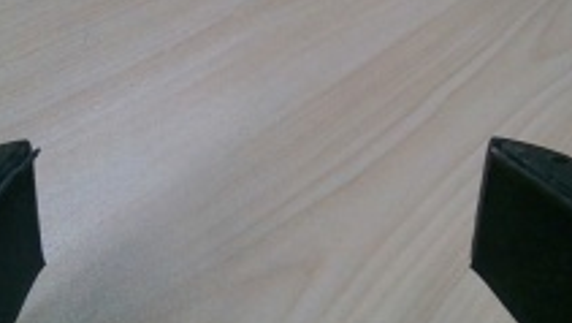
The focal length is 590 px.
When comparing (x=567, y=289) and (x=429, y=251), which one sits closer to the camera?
(x=567, y=289)

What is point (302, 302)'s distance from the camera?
6.11 inches

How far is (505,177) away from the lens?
0.093 m

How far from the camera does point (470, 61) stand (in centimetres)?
22.7

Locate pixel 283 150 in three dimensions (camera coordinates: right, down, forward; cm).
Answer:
(-0.1, -0.3, 17.5)

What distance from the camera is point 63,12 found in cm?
16.8

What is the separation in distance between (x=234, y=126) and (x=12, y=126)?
6.2 centimetres

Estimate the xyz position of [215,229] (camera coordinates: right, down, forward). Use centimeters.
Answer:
(-1.9, 1.8, 15.5)

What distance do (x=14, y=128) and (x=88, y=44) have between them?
3.5cm

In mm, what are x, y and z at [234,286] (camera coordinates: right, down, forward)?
(-13, 31, 150)

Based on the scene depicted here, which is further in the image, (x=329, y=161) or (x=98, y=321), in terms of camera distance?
(x=329, y=161)

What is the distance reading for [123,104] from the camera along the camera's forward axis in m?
0.161

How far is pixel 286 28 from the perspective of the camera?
20.0 centimetres

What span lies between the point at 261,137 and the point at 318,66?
3.7cm

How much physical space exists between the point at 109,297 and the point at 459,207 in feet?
0.362

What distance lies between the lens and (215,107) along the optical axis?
0.173 metres

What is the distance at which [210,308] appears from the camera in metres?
0.145

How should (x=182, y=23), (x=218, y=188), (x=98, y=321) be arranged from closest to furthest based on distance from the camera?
(x=98, y=321) → (x=218, y=188) → (x=182, y=23)

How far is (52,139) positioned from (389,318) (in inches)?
3.97

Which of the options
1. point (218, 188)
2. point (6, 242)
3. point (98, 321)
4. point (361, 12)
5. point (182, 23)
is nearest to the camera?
point (6, 242)

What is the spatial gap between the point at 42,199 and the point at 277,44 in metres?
0.093

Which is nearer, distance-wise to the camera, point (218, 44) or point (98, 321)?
point (98, 321)

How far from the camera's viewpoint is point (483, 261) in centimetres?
10.1
